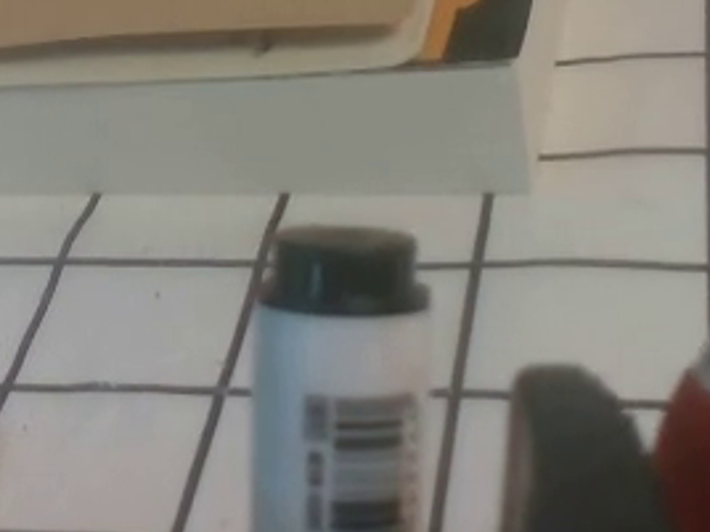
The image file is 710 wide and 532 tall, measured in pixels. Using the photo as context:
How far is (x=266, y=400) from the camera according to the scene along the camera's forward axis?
0.14 metres

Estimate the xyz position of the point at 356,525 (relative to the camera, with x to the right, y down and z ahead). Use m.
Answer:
(0.000, 0.021, 0.134)

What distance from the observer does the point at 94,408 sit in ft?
1.07

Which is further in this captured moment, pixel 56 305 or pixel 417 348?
pixel 56 305

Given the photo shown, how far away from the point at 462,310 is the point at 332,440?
201 millimetres

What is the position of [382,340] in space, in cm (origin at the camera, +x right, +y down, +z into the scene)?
(0.2, 0.6, 13.2)

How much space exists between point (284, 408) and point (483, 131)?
0.729 feet

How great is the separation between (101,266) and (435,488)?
106 millimetres

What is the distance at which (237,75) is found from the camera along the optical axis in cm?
35.1

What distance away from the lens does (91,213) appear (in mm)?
379

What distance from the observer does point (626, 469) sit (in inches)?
3.95

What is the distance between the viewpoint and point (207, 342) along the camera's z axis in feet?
1.10

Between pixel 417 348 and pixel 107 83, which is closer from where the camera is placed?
pixel 417 348

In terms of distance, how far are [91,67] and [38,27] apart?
0.02 meters

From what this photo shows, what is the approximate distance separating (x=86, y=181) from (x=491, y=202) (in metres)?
0.10

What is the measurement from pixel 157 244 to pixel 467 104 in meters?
0.08

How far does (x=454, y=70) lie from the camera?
342mm

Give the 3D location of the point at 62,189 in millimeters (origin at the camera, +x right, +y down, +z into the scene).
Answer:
(-71, -19, 384)

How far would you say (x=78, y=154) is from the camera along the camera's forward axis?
0.38 meters

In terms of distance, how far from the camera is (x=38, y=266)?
36.6 centimetres
